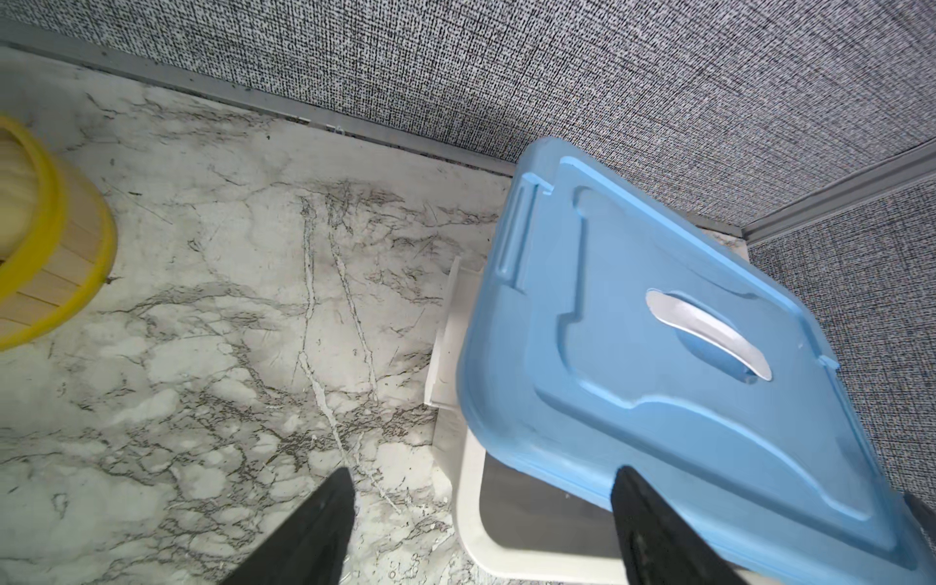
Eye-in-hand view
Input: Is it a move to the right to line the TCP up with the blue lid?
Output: Yes.
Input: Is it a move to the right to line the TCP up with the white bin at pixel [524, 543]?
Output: Yes.
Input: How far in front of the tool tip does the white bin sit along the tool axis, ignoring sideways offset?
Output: 1.6 in.
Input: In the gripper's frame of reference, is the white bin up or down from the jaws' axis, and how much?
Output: Down: 3.9 in.
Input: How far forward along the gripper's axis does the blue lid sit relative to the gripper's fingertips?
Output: 3.4 in.
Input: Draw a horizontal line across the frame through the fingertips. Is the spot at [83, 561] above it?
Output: No.
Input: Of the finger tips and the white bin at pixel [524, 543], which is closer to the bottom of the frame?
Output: The white bin at pixel [524, 543].
